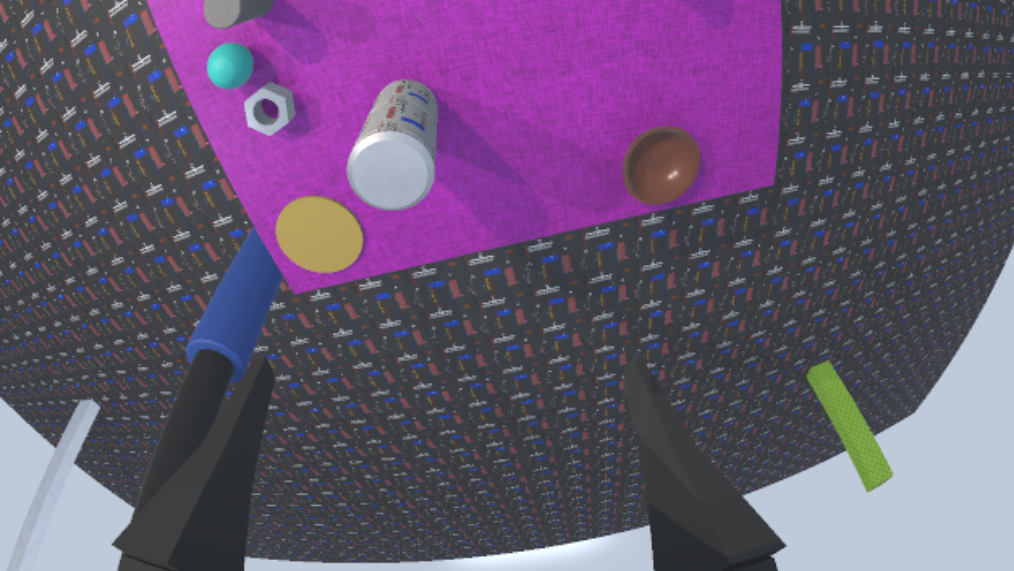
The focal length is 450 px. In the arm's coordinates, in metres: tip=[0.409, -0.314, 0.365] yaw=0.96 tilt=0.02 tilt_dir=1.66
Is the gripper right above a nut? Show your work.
Nut: pixel (261, 117)
Spot straight below the gripper: (445, 70)
Gap right in the picture ≈ -0.161 m
Gap up in the picture ≈ -0.031 m
Picture right, in the arm's axes = (cos(yaw), sin(yaw)) = (cos(0.96), sin(0.96)) = (0.574, 0.819)
Picture up, in the arm's axes = (-sin(yaw), cos(yaw)) = (-0.819, 0.574)
Move = gap right × picture right + gap up × picture up = -0.161 × (0.574, 0.819) + (-0.031) × (-0.819, 0.574) = (-0.067, -0.150) m
Goal = tip + move = (0.409, -0.314) + (-0.067, -0.150) = (0.342, -0.464) m
Distance to move = √((-0.067)² + (-0.150)²) = 0.164 m
Lined up (within 0.02 m)? 0.164 ≥ 0.02, so no
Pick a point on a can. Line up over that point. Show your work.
Can: pixel (397, 148)
Spot straight below the gripper: (445, 70)
Gap right in the picture ≈ -0.028 m
Gap up in the picture ≈ -0.016 m
Picture right, in the arm's axes = (cos(yaw), sin(yaw)) = (cos(0.96), sin(0.96)) = (0.574, 0.819)
Picture up, in the arm's axes = (-sin(yaw), cos(yaw)) = (-0.819, 0.574)
Move = gap right × picture right + gap up × picture up = -0.028 × (0.574, 0.819) + (-0.016) × (-0.819, 0.574) = (-0.003, -0.032) m
Goal = tip + move = (0.409, -0.314) + (-0.003, -0.032) = (0.406, -0.346) m
Distance to move = √((-0.003)² + (-0.032)²) = 0.032 m
Lined up before moving (within 0.02 m)? 0.032 ≥ 0.02, so no
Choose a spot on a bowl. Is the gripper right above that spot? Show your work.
Bowl: pixel (660, 165)
Spot straight below the gripper: (445, 70)
Gap right in the picture ≈ 0.207 m
Gap up in the picture ≈ -0.078 m
Picture right, in the arm's axes = (cos(yaw), sin(yaw)) = (cos(0.96), sin(0.96)) = (0.574, 0.819)
Picture up, in the arm's axes = (-sin(yaw), cos(yaw)) = (-0.819, 0.574)
Move = gap right × picture right + gap up × picture up = 0.207 × (0.574, 0.819) + (-0.078) × (-0.819, 0.574) = (0.183, 0.125) m
Goal = tip + move = (0.409, -0.314) + (0.183, 0.125) = (0.592, -0.189) m
Distance to move = √(0.183² + 0.125²) = 0.222 m
Lined up (within 0.02 m)? 0.222 ≥ 0.02, so no
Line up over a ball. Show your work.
Ball: pixel (230, 65)
Spot straight below the gripper: (445, 70)
Gap right in the picture ≈ -0.170 m
Gap up in the picture ≈ 0.024 m
Picture right, in the arm's axes = (cos(yaw), sin(yaw)) = (cos(0.96), sin(0.96)) = (0.574, 0.819)
Picture up, in the arm's axes = (-sin(yaw), cos(yaw)) = (-0.819, 0.574)
Move = gap right × picture right + gap up × picture up = -0.170 × (0.574, 0.819) + 0.024 × (-0.819, 0.574) = (-0.117, -0.125) m
Goal = tip + move = (0.409, -0.314) + (-0.117, -0.125) = (0.292, -0.439) m
Distance to move = √((-0.117)² + (-0.125)²) = 0.171 m
Lined up before moving (within 0.02 m)? 0.171 ≥ 0.02, so no
